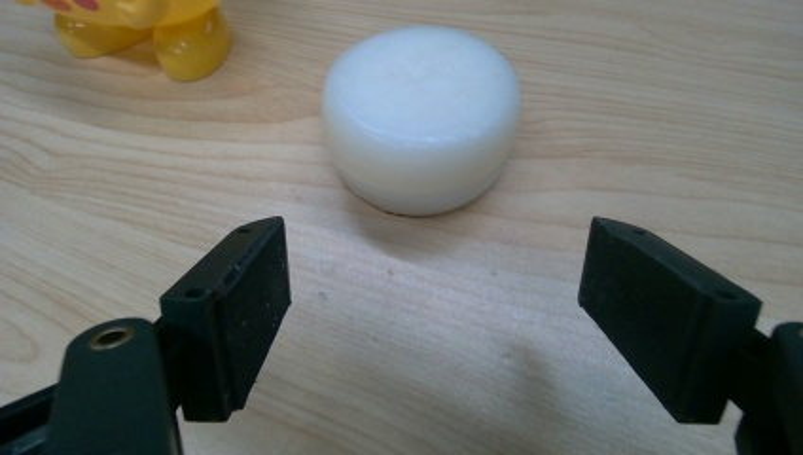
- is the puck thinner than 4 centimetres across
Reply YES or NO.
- NO
